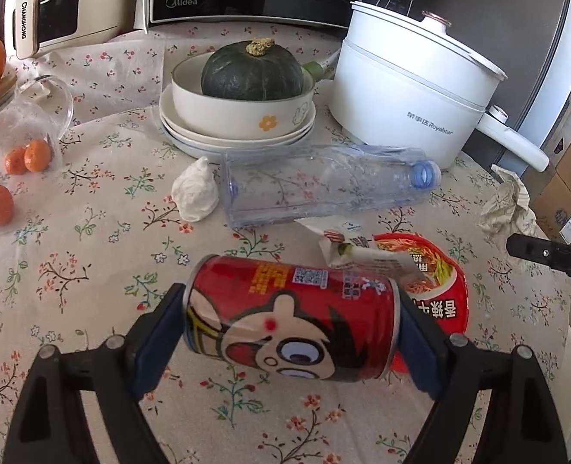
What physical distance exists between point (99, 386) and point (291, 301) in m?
0.073

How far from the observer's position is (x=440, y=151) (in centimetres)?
27.8

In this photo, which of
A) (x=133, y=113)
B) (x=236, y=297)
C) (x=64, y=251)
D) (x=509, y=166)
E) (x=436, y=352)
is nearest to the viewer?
(x=436, y=352)

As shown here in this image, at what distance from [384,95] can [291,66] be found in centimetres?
11.1

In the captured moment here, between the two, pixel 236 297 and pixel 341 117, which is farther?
pixel 341 117

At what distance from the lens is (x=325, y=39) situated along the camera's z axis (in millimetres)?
380

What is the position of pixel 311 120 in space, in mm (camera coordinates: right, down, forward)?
(27, -115, 256)

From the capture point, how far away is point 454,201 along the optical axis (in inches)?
11.56

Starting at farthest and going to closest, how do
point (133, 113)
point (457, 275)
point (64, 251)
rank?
point (133, 113) → point (457, 275) → point (64, 251)

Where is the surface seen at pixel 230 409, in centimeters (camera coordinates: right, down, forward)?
(-3.2, 10.5, 12.9)

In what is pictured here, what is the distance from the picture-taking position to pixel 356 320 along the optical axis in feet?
0.305

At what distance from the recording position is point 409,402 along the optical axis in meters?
0.143

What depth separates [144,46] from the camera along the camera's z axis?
10.00 inches

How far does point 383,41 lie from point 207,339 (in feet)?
1.001

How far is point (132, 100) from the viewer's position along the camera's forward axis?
0.996ft

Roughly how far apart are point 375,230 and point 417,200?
86 mm

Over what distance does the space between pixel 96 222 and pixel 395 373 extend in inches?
10.34

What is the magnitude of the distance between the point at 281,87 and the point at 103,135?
224 mm

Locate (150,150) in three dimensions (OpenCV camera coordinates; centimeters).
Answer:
(-14.3, -8.4, 24.6)

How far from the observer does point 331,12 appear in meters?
0.315

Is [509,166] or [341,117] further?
[509,166]

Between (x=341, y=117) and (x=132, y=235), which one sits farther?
(x=341, y=117)

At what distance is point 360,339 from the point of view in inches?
3.60
